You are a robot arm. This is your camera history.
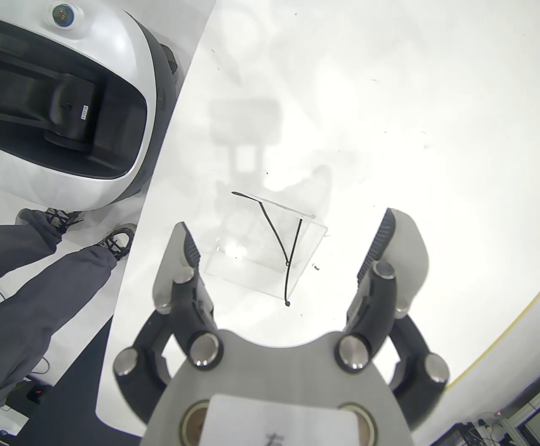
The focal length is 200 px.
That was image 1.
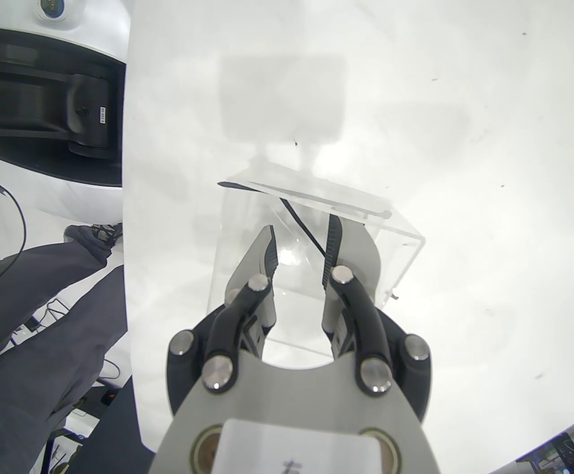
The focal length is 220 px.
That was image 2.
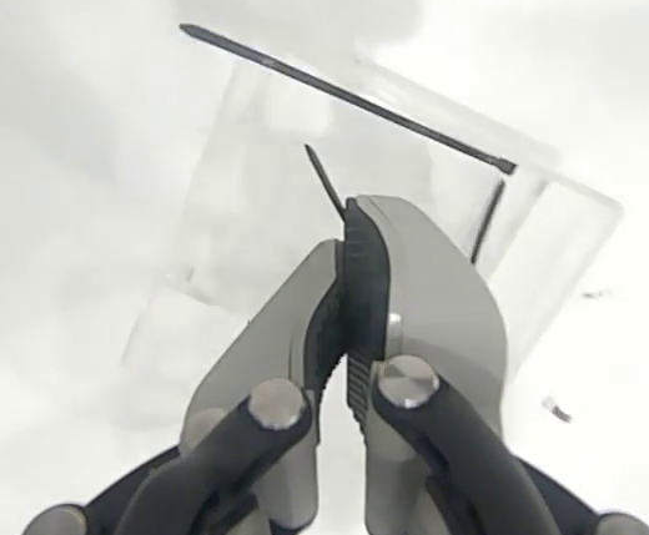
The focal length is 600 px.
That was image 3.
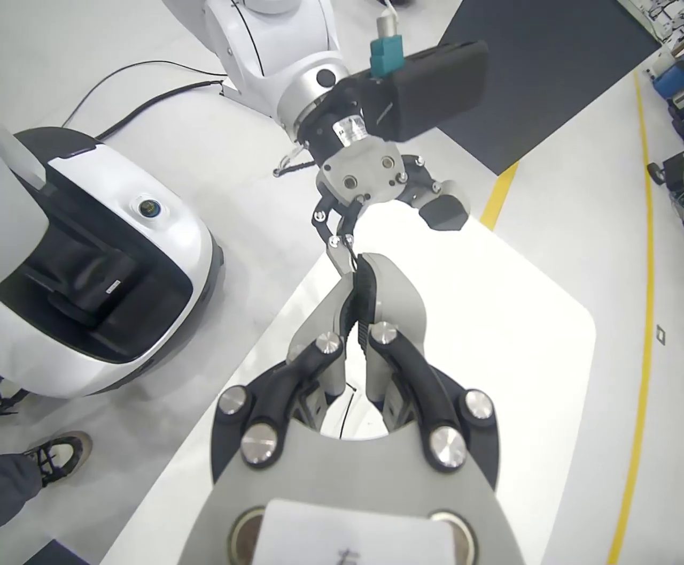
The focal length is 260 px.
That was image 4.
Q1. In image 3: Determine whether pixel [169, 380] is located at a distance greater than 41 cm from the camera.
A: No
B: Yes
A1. A

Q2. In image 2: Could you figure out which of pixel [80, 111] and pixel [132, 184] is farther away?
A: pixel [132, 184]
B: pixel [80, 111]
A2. B

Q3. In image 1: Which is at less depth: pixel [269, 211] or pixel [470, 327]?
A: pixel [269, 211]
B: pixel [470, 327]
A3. A

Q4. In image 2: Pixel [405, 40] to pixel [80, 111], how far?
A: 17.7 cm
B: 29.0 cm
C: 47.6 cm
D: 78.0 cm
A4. D

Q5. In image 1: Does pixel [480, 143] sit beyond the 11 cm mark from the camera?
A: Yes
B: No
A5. A

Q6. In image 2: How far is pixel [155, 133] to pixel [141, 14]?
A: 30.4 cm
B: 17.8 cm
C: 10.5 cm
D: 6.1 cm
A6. D

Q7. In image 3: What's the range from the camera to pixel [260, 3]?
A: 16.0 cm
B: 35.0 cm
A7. A

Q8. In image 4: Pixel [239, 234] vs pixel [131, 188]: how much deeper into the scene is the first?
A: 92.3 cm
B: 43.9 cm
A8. B

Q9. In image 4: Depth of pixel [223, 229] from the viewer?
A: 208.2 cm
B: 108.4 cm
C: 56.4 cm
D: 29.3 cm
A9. B

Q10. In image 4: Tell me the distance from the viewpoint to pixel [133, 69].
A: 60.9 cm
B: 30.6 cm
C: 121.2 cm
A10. C

